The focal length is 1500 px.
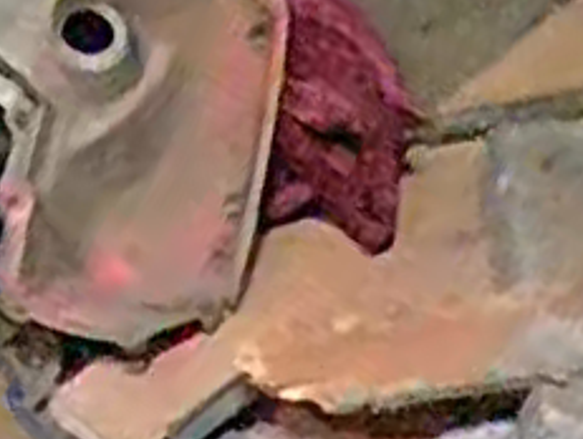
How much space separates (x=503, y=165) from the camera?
1.050 m

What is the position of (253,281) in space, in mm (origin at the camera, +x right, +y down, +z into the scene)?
(-25, 40, 973)

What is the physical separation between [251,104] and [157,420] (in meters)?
0.210

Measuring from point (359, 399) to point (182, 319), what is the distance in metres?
0.161

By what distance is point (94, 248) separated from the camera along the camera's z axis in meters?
0.963

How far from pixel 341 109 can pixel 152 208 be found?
0.463ft

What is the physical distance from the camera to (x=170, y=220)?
3.168 ft

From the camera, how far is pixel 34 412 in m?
0.931

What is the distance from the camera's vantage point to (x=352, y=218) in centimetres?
100.7

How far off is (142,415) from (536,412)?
0.786 feet

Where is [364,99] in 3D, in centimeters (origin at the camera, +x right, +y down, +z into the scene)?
(4.8, -7.9, 100.7)

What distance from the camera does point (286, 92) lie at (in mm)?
968

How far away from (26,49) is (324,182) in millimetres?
213

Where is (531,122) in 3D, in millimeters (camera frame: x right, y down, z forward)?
(166, -68, 1070)

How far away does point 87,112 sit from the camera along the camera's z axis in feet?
3.124

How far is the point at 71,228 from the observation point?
959 mm

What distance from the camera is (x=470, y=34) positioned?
1.186m
